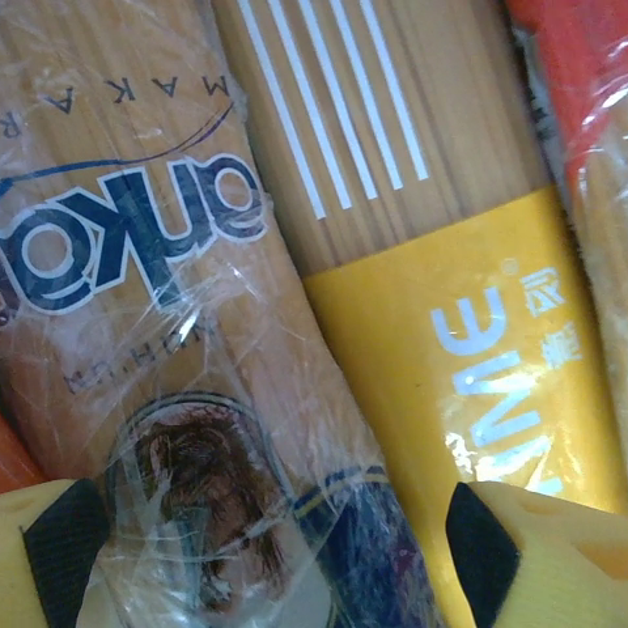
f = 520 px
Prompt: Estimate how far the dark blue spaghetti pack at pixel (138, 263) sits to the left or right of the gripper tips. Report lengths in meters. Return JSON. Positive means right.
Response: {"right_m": -0.023}

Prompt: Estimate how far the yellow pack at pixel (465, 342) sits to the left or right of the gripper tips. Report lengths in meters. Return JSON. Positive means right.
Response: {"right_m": 0.040}

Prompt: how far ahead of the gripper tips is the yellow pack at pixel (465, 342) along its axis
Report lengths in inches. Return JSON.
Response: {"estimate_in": 0.9}

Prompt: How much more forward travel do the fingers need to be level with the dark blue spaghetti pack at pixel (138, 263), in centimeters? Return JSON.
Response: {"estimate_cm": 0.9}

